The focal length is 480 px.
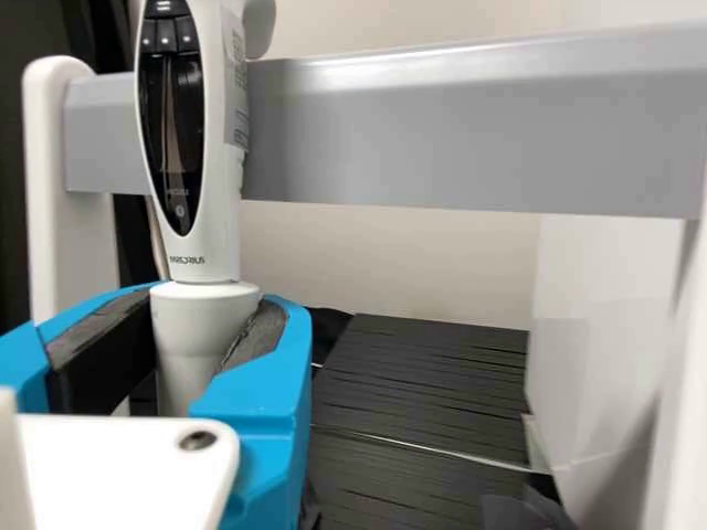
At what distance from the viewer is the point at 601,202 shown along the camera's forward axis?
5.38 inches

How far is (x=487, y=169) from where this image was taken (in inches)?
5.83

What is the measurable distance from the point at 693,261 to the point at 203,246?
0.417ft

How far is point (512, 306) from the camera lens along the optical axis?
83.0 cm

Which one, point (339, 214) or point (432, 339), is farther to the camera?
point (339, 214)

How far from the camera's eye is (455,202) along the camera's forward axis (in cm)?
15.4

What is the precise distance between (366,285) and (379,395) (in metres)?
0.38

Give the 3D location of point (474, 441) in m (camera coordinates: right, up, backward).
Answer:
(0.125, -0.181, -0.499)

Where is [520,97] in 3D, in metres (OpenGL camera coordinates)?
(0.049, 0.049, -0.141)

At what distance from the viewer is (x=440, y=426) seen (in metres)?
0.52

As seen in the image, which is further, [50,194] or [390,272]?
[390,272]

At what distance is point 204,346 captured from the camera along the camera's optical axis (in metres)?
0.12

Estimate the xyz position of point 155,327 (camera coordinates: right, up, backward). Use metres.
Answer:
(-0.048, -0.015, -0.117)

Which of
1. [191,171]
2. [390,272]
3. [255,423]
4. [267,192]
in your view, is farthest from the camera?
[390,272]

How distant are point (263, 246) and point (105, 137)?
2.635ft

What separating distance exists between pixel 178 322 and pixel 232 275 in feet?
0.06

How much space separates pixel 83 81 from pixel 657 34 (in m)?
0.22

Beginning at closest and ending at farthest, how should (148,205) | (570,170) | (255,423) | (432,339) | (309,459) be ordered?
(255,423) < (570,170) < (309,459) < (432,339) < (148,205)

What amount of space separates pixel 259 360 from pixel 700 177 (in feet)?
0.39

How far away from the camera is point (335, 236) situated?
0.94 metres

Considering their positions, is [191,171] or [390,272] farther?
[390,272]

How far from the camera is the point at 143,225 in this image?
3.585ft

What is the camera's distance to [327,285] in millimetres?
981
